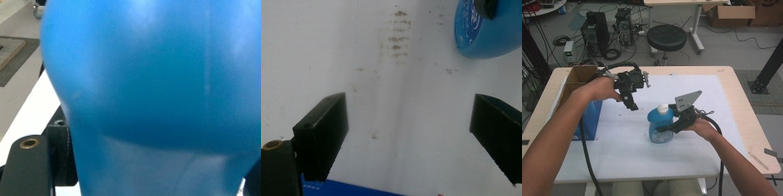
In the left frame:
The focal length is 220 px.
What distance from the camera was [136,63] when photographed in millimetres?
42

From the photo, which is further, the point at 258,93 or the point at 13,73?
the point at 13,73

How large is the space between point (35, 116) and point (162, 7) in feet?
0.804

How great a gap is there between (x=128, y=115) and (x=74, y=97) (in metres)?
0.013

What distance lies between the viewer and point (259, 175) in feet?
0.224

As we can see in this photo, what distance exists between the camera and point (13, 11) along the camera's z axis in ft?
6.444

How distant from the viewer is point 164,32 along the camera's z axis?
40 millimetres

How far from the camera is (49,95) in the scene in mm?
278

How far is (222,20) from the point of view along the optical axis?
1.61 inches

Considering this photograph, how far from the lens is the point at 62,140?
82 mm

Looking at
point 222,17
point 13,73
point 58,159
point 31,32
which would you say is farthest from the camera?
point 31,32

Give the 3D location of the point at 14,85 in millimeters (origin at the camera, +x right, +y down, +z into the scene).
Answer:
(-680, -73, 1218)

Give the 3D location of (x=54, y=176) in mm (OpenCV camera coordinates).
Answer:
(-28, 29, 79)

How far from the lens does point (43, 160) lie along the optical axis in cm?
6.6

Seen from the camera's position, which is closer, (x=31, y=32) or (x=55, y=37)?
(x=55, y=37)

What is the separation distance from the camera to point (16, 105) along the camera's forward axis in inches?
43.66

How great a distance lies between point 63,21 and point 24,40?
68.82 inches

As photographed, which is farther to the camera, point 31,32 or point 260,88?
point 31,32

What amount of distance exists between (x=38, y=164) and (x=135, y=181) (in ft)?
0.096

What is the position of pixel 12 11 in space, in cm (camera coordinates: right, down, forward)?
(-112.8, -82.6, 196.3)

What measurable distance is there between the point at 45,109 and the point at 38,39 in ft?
5.126

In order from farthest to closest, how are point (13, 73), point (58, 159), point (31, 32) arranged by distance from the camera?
point (31, 32) → point (13, 73) → point (58, 159)
